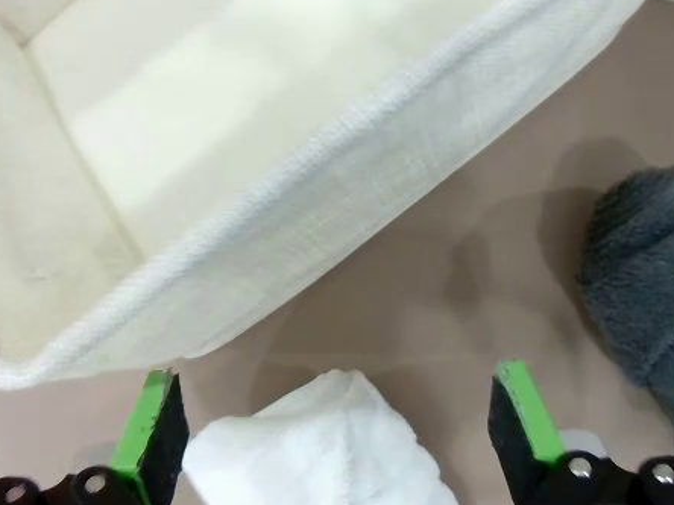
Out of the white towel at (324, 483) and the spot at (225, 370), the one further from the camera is the spot at (225, 370).
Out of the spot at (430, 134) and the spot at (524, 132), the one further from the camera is the spot at (524, 132).
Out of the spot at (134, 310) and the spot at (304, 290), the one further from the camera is the spot at (304, 290).
